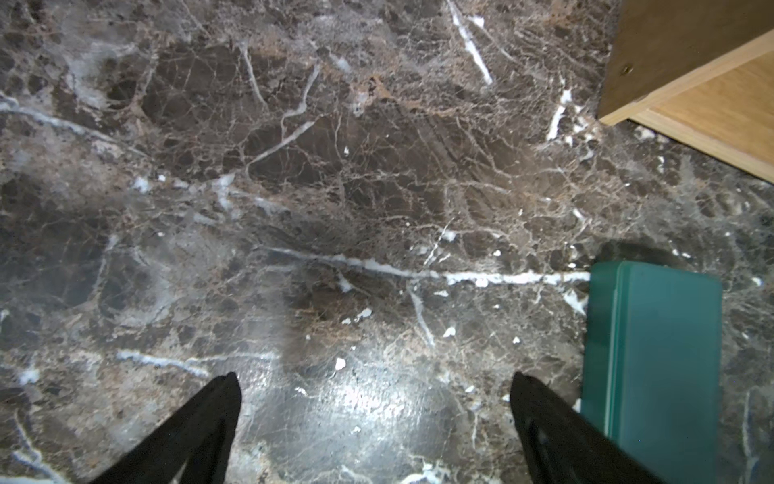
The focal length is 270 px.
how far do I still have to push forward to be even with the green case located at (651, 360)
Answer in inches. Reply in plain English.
Moving straight along its axis, the tool tip reaches the level of the green case located at (651, 360) after 2.0in.
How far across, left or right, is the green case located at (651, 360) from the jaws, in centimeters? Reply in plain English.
The left/right gap between the gripper fingers and the green case located at (651, 360) measures 16.2cm right.
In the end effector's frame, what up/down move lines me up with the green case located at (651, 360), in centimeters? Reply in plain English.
The gripper's vertical error to the green case located at (651, 360), expressed in its own frame, is 4.8cm down.
